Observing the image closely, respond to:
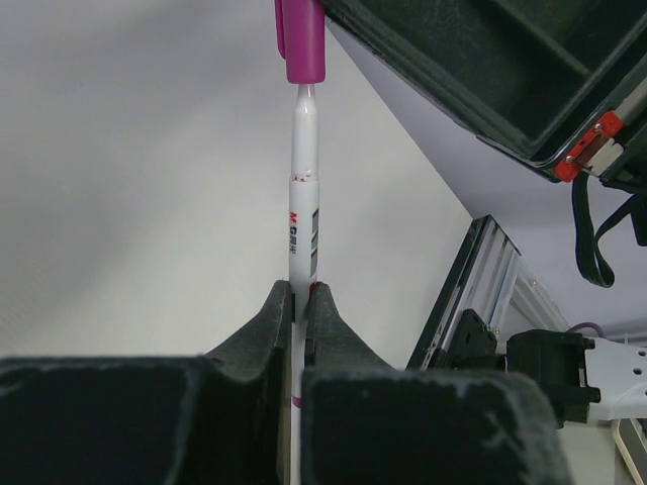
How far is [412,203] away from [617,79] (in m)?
0.440

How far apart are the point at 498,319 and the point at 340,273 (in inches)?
11.19

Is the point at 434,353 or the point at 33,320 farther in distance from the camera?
the point at 434,353

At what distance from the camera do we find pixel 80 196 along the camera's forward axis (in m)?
0.294

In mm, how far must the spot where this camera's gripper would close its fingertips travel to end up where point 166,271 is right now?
210

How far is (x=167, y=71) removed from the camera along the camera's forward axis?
37.1cm

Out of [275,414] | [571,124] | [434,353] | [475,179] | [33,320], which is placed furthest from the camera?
[475,179]

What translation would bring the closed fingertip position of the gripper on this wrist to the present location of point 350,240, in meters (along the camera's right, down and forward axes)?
(0.030, -0.024, 0.299)

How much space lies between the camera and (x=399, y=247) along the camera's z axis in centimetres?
49.8

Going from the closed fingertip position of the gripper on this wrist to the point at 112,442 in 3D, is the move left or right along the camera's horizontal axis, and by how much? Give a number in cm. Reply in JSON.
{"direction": "left", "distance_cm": 1.8}

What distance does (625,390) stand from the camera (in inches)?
13.07

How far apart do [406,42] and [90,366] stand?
10.4 centimetres

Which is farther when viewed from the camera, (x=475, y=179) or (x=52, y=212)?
(x=475, y=179)

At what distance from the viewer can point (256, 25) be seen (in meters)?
0.460

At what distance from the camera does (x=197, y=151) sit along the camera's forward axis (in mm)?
366

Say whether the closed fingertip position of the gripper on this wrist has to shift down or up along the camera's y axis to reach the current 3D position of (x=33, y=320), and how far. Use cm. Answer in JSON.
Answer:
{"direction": "down", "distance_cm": 3.1}

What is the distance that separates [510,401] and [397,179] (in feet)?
1.712

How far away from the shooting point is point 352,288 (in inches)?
16.92

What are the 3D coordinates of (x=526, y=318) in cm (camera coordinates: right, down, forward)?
(34.0, 12.3, 65.5)

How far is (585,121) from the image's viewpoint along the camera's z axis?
0.107 meters

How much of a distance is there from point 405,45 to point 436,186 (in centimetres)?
50.9

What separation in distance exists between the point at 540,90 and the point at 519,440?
0.352ft

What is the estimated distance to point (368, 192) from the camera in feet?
1.615

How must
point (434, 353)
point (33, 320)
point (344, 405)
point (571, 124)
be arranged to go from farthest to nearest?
point (434, 353) > point (33, 320) > point (571, 124) > point (344, 405)

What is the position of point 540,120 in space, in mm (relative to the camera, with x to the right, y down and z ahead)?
(61, -35, 110)

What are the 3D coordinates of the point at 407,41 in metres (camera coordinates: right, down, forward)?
(0.023, -0.054, 0.104)

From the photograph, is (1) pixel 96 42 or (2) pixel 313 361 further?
(1) pixel 96 42
